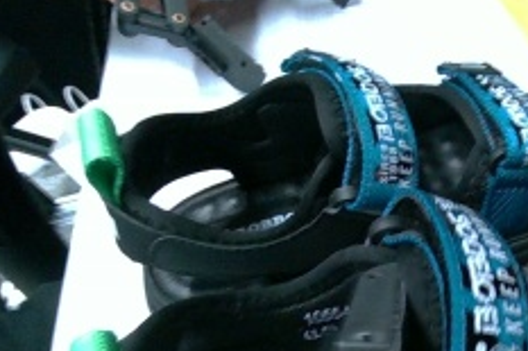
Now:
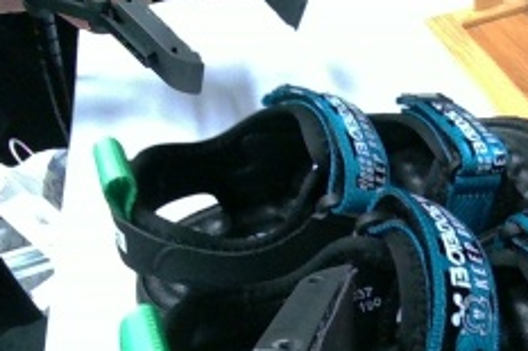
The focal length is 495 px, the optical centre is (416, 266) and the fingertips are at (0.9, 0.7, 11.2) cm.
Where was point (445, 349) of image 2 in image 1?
out of view
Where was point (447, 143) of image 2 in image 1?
[491, 127]
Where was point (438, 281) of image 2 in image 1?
[458, 326]
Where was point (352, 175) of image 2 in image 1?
[371, 166]
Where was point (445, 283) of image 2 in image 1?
[467, 329]
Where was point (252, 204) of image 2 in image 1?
[269, 182]
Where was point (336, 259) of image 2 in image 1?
[345, 270]
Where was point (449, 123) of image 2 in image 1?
[495, 102]
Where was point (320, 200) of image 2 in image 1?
[333, 193]
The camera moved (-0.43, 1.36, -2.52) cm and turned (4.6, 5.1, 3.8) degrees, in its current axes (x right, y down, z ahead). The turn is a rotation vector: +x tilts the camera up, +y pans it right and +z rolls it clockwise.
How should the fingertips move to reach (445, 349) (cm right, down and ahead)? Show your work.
In image 1: out of view, so can't triangulate
Depth ≈ 10.8 cm
Right of the camera = (x − centre x) × depth / focal length = (445 − 416) × 10.8 / 495 = 0.6 cm
Down from the camera = (y − centre y) × depth / focal length = (349 − 266) × 10.8 / 495 = 1.8 cm
Offset = (right, down, depth) − fingertips = (0.6, 1.8, 10.8) − (0.9, 0.7, 11.2) = (-0.3, 1.1, -0.4) cm
Would closing now pinch that exact spot? yes
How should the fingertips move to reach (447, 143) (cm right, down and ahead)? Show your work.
In image 1: (491, 127)
Lens distortion: small
Without the rotation = (491, 127) rotated by (-4.6, -5.1, -3.8) degrees = (438, 167)
Shift in y = 167 − 143 = 24 px
Pixels from centre = 167 − 266 = -99 px
Depth = (focal length × move down − pixels from centre × move ahead) / shift = (495 × 1.36 − (-99) × (-2.52)) / 24 = (673.2 − 249.48) / 24 = 423.72 / 24 = 17.7 cm
Right of the camera = (x − centre x) × depth / focal length = (447 − 416) × 17.7 / 495 = 1.1 cm
Down from the camera = (y − centre y) × depth / focal length = (143 − 266) × 17.7 / 495 = -4.4 cm
Offset = (right, down, depth) − fingertips = (1.1, -4.4, 17.7) − (0.9, 0.7, 11.2) = (0.2, -5.1, 6.5) cm
Would closing now pinch that exact spot? no
